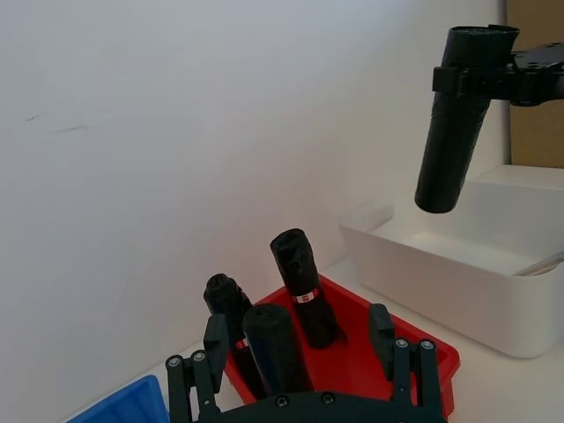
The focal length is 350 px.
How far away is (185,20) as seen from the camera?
0.45m

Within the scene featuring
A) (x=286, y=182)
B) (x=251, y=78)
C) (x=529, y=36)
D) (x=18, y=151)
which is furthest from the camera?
(x=529, y=36)

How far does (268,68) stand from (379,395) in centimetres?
45.3

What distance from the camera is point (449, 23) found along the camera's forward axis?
0.69 meters

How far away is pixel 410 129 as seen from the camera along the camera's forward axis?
681mm

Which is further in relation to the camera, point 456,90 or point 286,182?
point 286,182

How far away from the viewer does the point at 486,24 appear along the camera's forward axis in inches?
29.14

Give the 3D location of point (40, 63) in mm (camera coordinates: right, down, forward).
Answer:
(-274, -160, 387)

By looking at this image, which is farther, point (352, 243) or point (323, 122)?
point (323, 122)

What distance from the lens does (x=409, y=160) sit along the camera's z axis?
0.69m

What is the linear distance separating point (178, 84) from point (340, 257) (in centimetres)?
40.2

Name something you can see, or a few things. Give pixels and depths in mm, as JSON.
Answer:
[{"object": "black roll", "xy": [275, 347], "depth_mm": 271}]

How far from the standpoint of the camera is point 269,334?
0.879 feet

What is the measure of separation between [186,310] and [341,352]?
0.770 feet

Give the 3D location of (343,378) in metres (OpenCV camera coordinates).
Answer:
(0.070, 0.201, 0.403)

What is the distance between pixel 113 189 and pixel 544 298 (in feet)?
1.59

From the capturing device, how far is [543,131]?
0.74m

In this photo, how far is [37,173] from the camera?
0.40 metres
